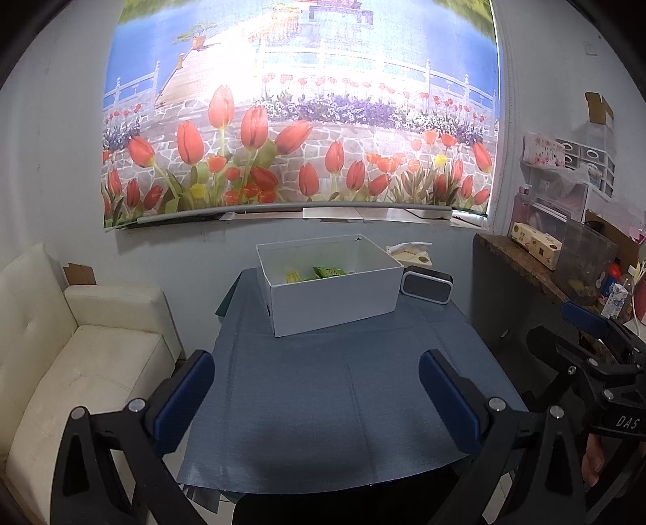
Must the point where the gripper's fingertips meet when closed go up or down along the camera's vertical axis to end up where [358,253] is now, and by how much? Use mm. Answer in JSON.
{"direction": "up", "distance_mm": 108}

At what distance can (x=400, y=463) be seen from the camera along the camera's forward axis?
259mm

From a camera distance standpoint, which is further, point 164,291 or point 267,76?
point 164,291

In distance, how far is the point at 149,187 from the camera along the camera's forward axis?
608 mm

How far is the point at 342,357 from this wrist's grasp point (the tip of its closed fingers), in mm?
334

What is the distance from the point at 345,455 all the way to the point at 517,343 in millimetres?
1547

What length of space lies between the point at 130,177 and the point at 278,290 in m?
0.65

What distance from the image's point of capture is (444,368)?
8.9cm

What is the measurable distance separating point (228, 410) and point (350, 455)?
0.634 feet

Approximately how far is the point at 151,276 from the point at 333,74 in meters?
0.94

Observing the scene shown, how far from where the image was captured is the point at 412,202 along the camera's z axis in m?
0.78

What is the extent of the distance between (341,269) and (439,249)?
0.44 metres

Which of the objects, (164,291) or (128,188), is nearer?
(128,188)

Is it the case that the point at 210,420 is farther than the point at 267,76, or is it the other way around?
the point at 267,76

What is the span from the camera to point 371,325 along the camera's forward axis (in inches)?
20.69

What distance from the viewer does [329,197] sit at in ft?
2.40

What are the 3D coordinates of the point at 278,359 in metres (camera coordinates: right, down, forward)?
(-0.074, 0.146, 0.434)

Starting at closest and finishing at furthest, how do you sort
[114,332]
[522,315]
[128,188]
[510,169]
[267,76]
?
[267,76] < [128,188] < [510,169] < [114,332] < [522,315]

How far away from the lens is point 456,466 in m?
0.26

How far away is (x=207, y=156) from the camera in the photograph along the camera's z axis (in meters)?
0.60

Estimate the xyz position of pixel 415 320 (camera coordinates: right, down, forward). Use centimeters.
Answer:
(22.5, 9.4, 54.2)

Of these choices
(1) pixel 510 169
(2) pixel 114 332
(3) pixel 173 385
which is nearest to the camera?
(3) pixel 173 385

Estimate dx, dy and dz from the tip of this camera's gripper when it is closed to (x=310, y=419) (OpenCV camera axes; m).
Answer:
(-0.013, 0.174, 0.198)

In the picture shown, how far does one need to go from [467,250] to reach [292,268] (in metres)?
0.70

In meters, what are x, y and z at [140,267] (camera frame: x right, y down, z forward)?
(-0.697, -0.046, 0.791)

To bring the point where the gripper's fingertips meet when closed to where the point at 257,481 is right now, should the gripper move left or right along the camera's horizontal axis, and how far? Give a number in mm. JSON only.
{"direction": "left", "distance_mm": 79}

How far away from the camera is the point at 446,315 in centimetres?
55.5
